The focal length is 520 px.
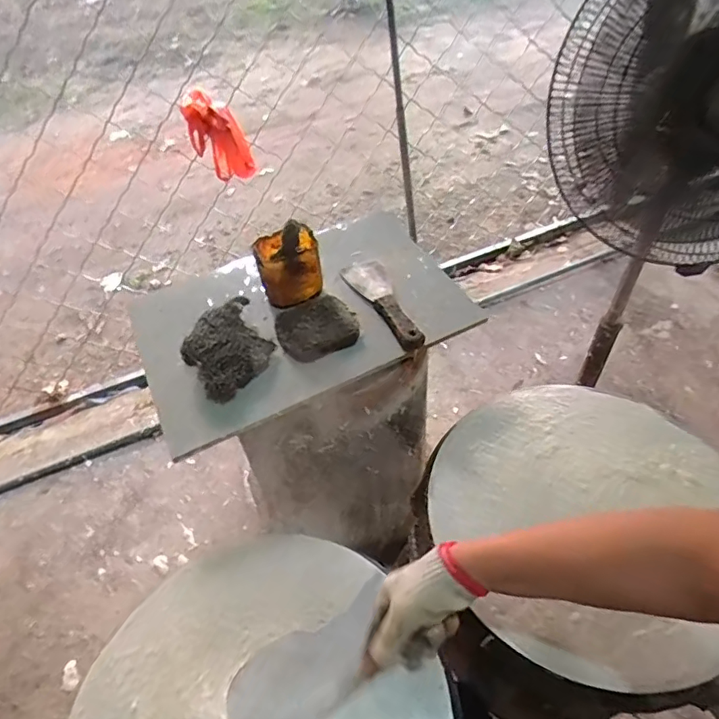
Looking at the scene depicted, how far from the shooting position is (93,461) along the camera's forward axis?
173.9cm

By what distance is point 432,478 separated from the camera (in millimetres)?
702

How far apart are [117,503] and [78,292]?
52.52 inches

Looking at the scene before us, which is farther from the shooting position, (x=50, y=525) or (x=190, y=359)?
(x=50, y=525)

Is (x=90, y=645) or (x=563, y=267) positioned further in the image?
(x=563, y=267)

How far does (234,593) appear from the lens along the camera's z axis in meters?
0.603

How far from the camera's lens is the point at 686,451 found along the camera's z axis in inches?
27.62

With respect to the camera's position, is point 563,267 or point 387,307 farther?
point 563,267

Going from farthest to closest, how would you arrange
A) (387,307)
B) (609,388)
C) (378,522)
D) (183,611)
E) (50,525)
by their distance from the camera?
(609,388) → (50,525) → (378,522) → (387,307) → (183,611)

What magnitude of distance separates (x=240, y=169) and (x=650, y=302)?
1724 mm

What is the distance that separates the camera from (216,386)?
0.697m

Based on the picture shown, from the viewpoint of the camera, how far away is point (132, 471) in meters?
1.691

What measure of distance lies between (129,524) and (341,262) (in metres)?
1.176

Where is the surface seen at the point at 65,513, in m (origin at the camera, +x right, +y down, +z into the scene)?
(-0.908, 0.475, 1.614)

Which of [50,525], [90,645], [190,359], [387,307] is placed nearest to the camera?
[190,359]

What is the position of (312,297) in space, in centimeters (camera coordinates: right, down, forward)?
(-7.3, -9.6, 81.3)

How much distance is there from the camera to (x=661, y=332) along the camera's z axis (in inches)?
82.65

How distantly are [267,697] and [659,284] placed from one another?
88.57 inches

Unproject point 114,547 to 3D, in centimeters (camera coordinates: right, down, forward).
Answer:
(-71.9, 55.0, 153.2)

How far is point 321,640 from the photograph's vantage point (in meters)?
0.564

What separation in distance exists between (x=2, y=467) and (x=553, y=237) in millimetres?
2481

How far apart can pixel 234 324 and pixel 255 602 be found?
366mm

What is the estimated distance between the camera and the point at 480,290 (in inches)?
90.16
